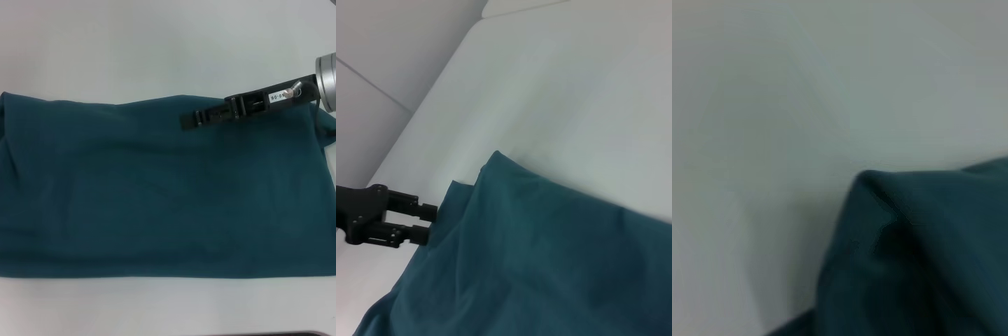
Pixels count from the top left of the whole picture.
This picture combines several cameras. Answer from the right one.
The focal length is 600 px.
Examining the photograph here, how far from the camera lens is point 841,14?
0.340m

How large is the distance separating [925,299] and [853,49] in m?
0.147

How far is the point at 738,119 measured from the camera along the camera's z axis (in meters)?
0.270

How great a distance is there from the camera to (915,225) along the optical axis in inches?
9.53

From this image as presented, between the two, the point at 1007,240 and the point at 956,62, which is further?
the point at 956,62

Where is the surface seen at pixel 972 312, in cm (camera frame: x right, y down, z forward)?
(4.9, 5.4, 22.7)

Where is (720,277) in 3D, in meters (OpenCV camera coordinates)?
(-0.046, 0.042, 0.227)

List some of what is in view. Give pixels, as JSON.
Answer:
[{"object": "shirt", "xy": [944, 294]}]

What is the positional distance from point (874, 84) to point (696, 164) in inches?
4.45

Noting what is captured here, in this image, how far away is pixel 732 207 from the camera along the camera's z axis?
0.802 ft

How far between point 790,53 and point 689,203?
0.106 metres

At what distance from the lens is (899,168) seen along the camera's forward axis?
291 millimetres

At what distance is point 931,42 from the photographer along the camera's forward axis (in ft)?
1.168

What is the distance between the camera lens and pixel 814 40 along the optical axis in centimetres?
32.0

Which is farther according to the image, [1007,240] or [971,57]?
[971,57]

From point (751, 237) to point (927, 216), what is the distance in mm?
71

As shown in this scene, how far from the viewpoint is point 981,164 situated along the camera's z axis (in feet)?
1.003
